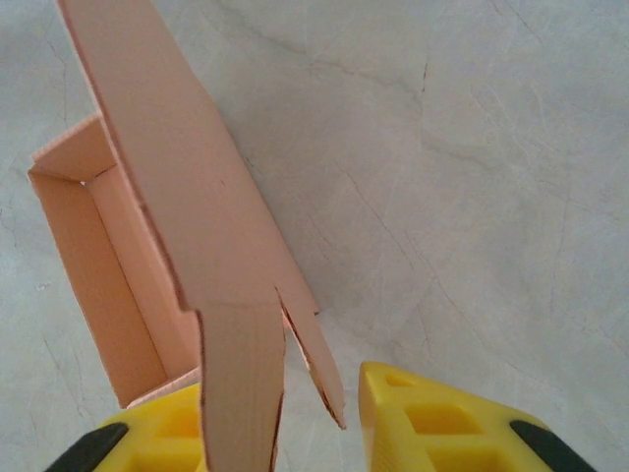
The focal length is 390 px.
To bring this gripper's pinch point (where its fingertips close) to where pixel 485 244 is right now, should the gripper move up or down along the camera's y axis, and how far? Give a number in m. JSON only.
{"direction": "up", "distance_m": 0.031}

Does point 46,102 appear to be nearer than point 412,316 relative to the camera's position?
No

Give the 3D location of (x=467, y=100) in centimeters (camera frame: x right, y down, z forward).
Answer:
(8.7, -7.6, 21.3)

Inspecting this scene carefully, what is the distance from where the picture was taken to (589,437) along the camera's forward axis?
17.8cm

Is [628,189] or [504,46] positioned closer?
[628,189]

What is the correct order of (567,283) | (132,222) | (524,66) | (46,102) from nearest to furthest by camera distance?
(567,283) < (524,66) < (132,222) < (46,102)

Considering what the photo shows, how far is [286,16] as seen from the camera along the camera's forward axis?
24.8 cm

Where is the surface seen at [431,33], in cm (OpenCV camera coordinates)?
(7.1, -11.9, 22.4)

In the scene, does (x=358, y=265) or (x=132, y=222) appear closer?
(x=358, y=265)

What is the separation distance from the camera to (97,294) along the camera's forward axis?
0.221m

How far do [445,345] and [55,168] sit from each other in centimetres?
24.4

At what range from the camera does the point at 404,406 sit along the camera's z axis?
69 mm

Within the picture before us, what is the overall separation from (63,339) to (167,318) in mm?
78

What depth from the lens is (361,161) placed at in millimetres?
222

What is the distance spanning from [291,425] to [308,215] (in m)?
0.116

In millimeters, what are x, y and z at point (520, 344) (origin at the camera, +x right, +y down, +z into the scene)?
(104, 53, 190)

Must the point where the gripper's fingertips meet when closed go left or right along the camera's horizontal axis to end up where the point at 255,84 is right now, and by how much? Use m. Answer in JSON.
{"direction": "left", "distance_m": 0.036}

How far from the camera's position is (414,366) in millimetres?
199

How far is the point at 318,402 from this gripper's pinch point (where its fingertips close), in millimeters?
127

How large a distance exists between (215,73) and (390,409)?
24.4 cm

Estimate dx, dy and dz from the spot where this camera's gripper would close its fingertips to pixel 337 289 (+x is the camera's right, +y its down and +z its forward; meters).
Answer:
(0.014, -0.006, 0.121)

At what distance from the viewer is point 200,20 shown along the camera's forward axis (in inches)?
10.34

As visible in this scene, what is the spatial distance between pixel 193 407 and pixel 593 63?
0.247 m

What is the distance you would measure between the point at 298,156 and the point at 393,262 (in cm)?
8.4

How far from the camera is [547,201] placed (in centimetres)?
19.6

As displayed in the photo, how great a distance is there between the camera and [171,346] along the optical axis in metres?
0.230

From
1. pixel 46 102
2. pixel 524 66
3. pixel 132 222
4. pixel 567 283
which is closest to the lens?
pixel 567 283
